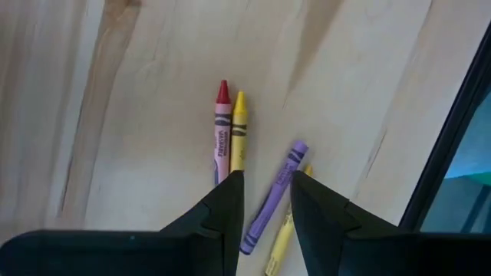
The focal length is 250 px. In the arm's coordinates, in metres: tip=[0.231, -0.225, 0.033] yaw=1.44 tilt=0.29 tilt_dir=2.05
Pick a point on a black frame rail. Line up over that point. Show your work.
Black frame rail: at (453, 146)
Going straight down, the gripper lands at: (248, 159)
Offset right in the picture ≈ 0.153 m
Offset up in the picture ≈ 0.001 m
Picture right, in the arm's axes = (cos(yaw), sin(yaw)) = (cos(1.44), sin(1.44)) = (0.130, 0.991)
Picture up, in the arm's axes = (-sin(yaw), cos(yaw)) = (-0.991, 0.130)
Move = offset right · picture right + offset up · picture up = 0.153 · (0.130, 0.991) + 0.001 · (-0.991, 0.130) = (0.019, 0.152) m
New position = tip + move = (0.231, -0.225) + (0.019, 0.152) = (0.250, -0.073) m
Length of the move = √(0.019² + 0.152²) = 0.153 m
Lined up to begin with (within 0.02 m)? 0.153 ≥ 0.02, so no
